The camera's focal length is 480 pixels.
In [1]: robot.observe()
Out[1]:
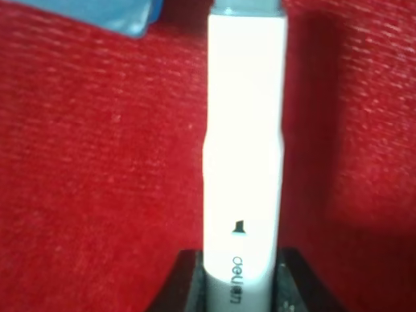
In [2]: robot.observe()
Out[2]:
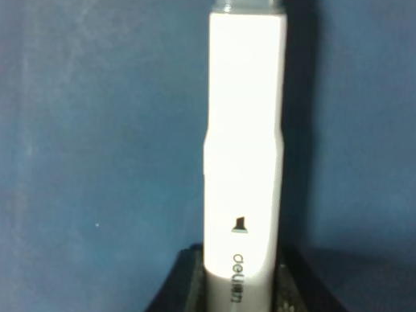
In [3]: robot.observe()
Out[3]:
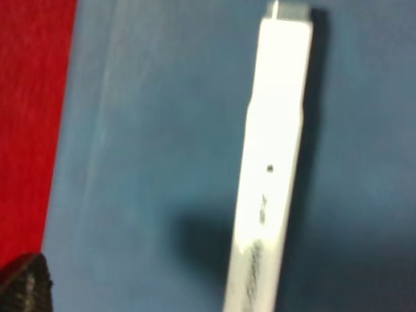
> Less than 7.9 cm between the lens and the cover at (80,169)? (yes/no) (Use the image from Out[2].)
No.
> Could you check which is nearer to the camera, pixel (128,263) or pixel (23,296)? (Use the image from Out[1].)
Pixel (23,296).
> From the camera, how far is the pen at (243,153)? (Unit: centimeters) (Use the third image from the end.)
9.4 cm.
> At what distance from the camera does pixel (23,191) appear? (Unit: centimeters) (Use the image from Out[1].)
14.9 cm.
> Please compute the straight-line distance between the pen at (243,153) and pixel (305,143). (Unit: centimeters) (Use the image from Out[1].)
4.7 cm.
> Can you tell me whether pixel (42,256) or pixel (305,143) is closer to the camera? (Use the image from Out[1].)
Pixel (305,143).
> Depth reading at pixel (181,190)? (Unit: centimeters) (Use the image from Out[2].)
11.9 cm.
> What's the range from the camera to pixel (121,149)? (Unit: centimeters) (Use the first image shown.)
14.1 cm.
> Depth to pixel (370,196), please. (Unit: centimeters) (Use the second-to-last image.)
11.3 cm.
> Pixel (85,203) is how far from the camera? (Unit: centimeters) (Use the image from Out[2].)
12.5 cm.
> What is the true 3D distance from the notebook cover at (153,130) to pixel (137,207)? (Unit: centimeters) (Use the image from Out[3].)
2.9 cm.
